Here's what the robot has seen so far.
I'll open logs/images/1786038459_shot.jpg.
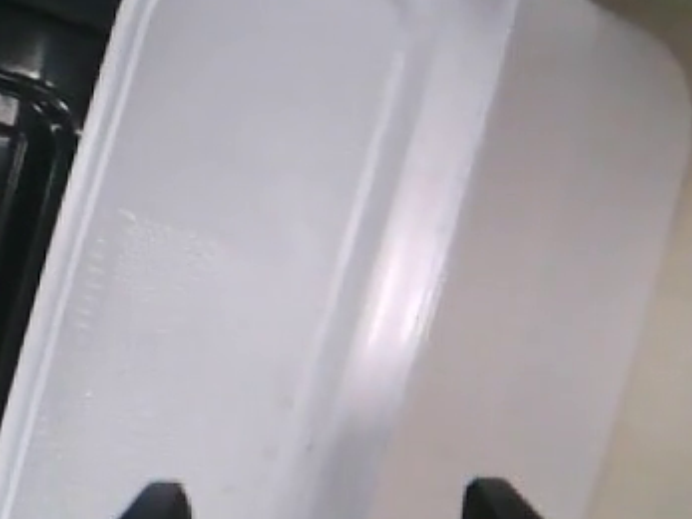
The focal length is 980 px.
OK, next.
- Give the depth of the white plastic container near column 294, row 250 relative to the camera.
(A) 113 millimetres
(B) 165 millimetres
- B
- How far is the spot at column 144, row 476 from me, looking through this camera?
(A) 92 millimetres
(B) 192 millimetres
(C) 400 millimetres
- B
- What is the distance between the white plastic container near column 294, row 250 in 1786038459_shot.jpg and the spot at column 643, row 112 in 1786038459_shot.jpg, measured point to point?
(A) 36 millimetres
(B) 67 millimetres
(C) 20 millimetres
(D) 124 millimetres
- B
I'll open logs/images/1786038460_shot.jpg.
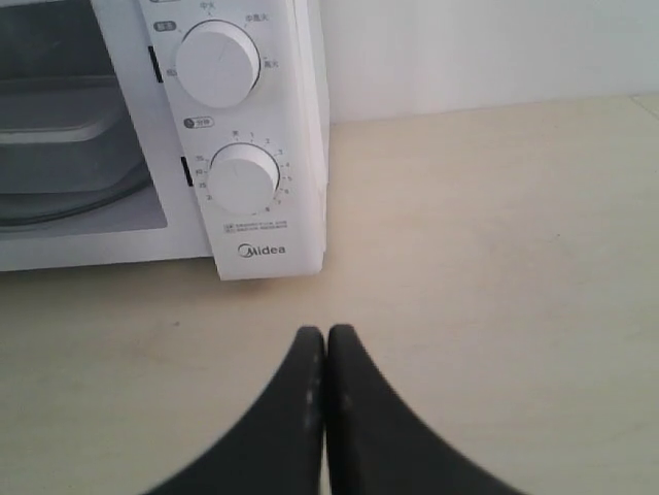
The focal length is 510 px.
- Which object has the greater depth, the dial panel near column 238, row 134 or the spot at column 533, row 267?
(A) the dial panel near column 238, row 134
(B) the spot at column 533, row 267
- B
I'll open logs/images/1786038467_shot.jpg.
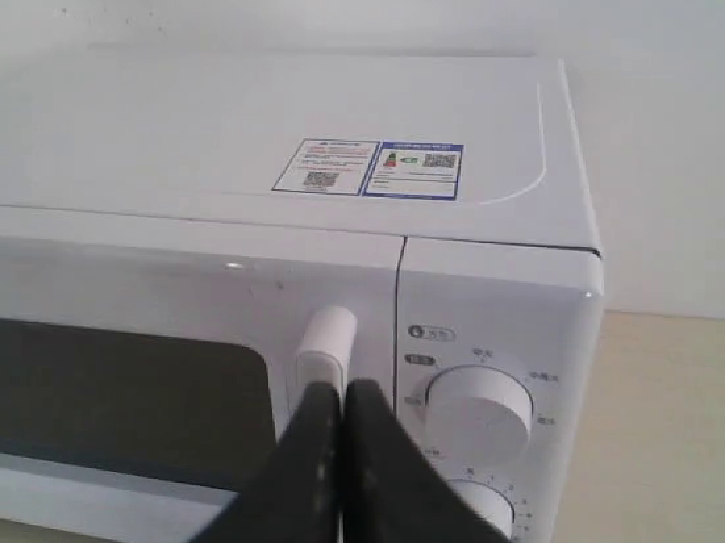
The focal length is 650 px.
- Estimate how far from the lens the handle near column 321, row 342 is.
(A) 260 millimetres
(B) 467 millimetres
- A
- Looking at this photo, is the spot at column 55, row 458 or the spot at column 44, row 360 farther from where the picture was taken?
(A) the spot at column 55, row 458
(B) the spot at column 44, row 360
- A
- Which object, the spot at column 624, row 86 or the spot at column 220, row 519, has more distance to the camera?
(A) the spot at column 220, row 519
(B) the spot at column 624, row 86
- B
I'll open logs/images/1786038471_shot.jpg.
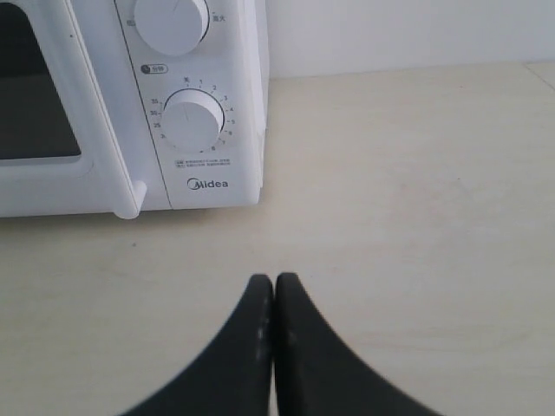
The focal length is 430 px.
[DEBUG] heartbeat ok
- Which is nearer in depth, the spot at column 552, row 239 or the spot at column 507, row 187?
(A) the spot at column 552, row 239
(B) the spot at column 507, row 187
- A
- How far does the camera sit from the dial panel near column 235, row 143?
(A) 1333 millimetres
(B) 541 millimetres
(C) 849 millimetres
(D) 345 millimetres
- D
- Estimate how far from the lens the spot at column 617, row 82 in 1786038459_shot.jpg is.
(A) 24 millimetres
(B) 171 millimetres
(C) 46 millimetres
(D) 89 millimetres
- B
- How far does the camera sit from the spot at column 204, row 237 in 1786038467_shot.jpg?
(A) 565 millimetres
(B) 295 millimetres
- B
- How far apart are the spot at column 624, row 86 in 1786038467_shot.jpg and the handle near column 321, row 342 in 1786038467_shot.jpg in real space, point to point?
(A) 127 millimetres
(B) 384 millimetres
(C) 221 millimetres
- B
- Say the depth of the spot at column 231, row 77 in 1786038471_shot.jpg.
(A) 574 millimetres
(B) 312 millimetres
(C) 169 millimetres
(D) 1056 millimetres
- B
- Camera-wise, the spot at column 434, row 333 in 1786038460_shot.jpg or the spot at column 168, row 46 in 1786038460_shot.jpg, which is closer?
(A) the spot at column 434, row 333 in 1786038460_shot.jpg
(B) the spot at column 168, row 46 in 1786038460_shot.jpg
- B
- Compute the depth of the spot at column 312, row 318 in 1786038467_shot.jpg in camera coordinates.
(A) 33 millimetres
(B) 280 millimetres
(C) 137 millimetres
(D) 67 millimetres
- B
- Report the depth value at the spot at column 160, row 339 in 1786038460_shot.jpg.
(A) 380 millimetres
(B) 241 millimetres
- A
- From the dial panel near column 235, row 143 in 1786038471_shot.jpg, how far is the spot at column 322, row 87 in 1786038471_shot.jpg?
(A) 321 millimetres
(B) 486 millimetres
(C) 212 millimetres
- A
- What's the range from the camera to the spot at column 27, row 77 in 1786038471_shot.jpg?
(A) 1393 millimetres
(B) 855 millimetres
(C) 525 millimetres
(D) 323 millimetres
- D
